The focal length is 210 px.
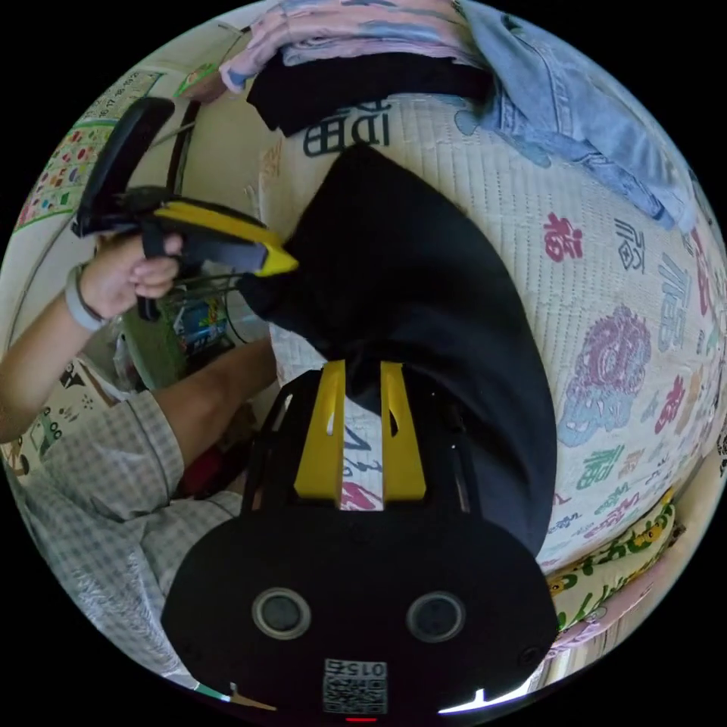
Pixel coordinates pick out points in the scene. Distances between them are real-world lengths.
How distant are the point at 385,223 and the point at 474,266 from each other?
0.075 metres

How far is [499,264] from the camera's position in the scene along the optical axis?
12.9 centimetres

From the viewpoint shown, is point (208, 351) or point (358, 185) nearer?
point (358, 185)

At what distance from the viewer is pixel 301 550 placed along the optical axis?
0.130ft

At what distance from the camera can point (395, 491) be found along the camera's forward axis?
60 millimetres

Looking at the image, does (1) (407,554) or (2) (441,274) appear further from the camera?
(2) (441,274)

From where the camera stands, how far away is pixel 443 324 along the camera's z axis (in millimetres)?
152

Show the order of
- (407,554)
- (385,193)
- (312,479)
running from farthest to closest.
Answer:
(385,193)
(312,479)
(407,554)

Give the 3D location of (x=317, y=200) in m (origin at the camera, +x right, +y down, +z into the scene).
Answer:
(-0.042, -0.149, 0.152)

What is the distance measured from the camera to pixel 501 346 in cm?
14.3

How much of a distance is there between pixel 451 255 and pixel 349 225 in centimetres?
8.4

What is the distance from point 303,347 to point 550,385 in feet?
0.803

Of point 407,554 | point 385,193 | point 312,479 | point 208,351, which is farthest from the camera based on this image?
point 208,351

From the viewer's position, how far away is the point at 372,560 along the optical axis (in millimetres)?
38

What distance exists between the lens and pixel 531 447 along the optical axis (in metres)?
0.156

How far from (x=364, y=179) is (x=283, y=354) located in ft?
0.615

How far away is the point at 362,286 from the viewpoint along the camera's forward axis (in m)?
0.164

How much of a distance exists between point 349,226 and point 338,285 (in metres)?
0.051

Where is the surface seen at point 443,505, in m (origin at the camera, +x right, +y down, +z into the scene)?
(0.024, 0.041, 0.054)

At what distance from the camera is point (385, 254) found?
152 mm

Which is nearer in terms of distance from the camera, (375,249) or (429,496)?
(429,496)

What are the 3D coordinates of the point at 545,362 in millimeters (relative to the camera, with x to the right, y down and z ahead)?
(160, -6, 149)

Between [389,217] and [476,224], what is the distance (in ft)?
0.223
